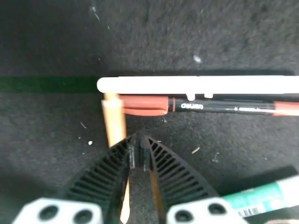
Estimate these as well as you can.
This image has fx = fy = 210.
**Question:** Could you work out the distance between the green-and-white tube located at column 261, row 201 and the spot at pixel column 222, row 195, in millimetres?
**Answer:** ~33 mm.

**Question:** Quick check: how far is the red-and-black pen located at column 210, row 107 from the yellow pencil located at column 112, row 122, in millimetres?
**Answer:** ~78 mm.

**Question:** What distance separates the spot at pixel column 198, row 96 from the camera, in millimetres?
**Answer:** ~161 mm.

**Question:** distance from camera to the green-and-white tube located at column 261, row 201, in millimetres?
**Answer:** ~178 mm.

